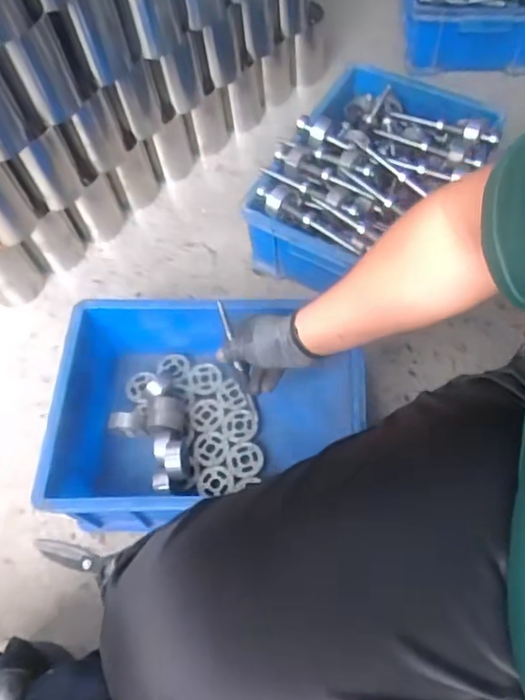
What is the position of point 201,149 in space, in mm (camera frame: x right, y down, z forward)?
(-111, -378, 1110)

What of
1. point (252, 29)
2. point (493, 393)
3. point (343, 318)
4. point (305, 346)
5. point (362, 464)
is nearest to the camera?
point (362, 464)

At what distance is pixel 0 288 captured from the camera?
97.2cm

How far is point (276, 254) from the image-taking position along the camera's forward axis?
0.938 m

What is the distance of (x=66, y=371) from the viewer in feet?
2.586

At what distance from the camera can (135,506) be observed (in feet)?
2.284

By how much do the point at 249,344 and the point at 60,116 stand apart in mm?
469

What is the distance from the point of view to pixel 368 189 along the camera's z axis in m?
0.855

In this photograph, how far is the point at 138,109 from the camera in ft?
3.175

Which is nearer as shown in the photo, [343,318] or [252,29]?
[343,318]

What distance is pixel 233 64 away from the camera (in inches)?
41.09

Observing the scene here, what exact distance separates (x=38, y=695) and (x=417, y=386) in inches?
24.53

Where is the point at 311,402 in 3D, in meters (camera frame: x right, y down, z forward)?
(0.076, 0.080, 0.867)

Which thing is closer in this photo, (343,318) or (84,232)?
(343,318)

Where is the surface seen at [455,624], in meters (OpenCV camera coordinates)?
(0.116, 0.165, 0.335)

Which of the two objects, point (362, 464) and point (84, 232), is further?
point (84, 232)

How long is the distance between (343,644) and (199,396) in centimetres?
60.1

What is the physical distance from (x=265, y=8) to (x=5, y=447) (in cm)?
85.1

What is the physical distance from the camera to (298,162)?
35.50 inches

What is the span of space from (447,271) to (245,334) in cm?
27.5

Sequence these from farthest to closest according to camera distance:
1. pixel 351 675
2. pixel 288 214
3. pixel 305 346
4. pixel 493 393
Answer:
pixel 288 214, pixel 305 346, pixel 493 393, pixel 351 675

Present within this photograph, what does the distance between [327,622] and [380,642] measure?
0.033 m

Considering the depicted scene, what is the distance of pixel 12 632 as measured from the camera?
0.769m
